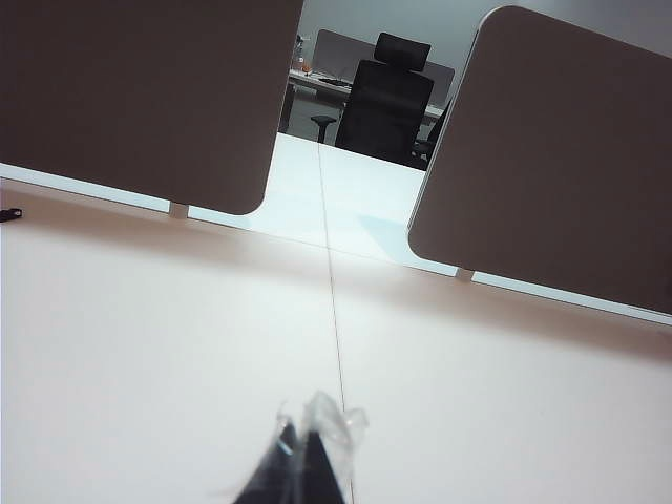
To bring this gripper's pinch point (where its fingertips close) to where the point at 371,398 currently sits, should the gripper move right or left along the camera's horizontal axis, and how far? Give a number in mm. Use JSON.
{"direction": "right", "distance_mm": 31}

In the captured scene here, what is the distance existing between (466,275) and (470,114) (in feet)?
0.74

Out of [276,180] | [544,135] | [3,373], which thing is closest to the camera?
[3,373]

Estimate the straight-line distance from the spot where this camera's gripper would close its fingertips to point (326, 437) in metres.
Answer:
0.28

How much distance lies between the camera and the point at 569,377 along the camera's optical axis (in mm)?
514

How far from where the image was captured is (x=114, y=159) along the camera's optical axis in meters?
0.56

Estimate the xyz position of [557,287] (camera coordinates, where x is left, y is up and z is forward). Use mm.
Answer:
(-307, -49, 693)

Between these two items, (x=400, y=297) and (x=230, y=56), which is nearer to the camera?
(x=230, y=56)

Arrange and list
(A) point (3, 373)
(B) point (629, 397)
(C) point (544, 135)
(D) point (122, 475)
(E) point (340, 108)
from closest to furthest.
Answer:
(D) point (122, 475)
(A) point (3, 373)
(B) point (629, 397)
(C) point (544, 135)
(E) point (340, 108)

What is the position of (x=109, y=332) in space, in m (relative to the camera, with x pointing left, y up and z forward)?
(0.186, -0.063, 0.379)

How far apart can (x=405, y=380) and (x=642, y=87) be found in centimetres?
46.2

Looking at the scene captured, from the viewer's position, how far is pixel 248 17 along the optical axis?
510 millimetres

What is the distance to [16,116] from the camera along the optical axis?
1.733ft

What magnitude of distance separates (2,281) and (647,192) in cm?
73.5

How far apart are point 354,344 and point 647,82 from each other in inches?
18.68

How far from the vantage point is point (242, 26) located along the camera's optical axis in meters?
0.51

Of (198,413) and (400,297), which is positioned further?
(400,297)

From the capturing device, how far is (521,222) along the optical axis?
0.64 meters

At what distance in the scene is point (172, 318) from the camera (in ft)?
1.36

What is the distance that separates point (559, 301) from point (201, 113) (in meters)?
0.56

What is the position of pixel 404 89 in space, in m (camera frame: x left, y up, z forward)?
(-0.341, 0.933, 2.725)

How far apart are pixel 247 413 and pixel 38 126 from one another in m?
0.42

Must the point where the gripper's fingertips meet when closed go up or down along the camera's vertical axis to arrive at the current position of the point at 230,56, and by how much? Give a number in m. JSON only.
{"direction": "up", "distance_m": 0.254}

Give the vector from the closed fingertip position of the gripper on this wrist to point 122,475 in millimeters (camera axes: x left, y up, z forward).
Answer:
(118, -89, 178)

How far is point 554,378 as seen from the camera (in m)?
0.50

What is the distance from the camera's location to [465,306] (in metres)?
0.60

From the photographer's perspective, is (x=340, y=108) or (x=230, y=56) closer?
(x=230, y=56)
